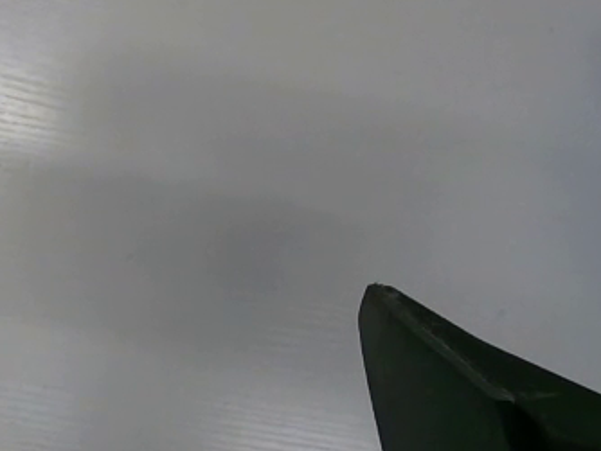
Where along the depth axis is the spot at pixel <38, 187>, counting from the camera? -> 33.4 centimetres
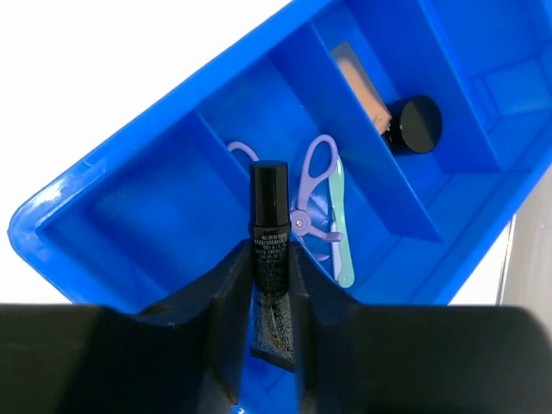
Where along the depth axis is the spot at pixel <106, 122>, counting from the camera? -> 20.1 centimetres
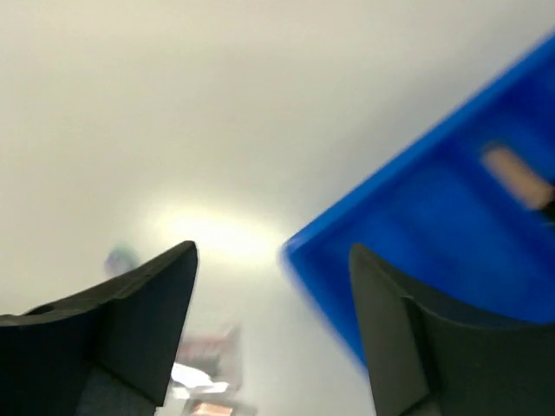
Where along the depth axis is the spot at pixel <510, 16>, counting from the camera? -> 33.6 centimetres
